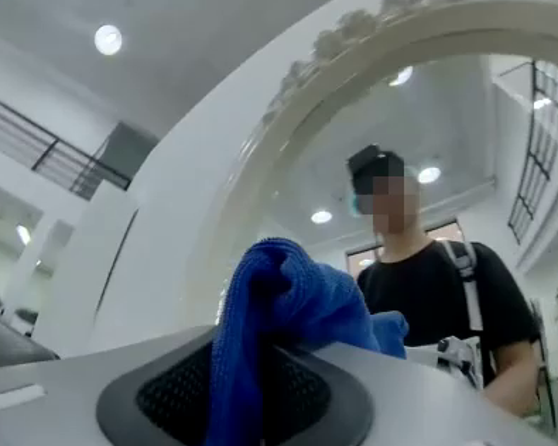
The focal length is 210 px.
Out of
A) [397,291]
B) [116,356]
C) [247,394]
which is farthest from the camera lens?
[397,291]

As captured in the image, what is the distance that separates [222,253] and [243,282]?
0.167m

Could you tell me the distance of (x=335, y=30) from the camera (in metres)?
0.235

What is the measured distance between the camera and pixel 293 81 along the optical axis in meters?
0.270

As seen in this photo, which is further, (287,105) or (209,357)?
(287,105)

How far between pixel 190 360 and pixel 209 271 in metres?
0.167

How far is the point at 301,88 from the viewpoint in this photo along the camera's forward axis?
26.4 cm

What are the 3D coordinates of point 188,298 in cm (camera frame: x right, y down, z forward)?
(-9.9, 8.6, 21.8)

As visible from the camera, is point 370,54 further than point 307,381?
Yes

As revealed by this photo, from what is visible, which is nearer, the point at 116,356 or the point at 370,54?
the point at 116,356

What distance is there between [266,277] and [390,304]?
510 millimetres

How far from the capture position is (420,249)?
1.658ft

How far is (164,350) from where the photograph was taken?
0.222ft

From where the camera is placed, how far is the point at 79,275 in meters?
0.720

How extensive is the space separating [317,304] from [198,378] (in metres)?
0.059

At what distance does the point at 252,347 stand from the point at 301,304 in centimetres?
2.9

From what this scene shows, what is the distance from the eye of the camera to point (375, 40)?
0.707 feet

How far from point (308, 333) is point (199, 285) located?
0.531ft

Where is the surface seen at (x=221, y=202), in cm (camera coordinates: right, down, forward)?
(-7.2, -2.6, 26.0)

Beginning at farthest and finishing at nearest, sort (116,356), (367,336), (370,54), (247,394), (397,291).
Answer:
(397,291), (370,54), (367,336), (247,394), (116,356)

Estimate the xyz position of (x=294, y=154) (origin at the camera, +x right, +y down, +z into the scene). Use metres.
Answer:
(0.024, -0.097, 0.299)

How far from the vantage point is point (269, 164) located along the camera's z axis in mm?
279

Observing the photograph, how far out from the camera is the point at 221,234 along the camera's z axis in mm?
246
